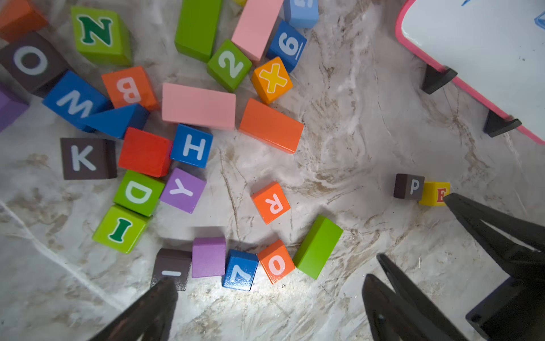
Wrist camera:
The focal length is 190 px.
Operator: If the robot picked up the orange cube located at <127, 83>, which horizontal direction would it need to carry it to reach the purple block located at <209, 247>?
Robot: right
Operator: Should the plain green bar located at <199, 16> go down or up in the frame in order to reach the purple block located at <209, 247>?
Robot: down
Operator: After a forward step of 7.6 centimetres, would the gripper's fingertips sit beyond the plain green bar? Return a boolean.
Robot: false
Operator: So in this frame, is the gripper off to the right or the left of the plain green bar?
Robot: right
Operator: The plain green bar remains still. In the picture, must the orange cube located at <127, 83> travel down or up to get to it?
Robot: up
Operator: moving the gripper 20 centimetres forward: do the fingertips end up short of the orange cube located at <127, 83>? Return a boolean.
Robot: false
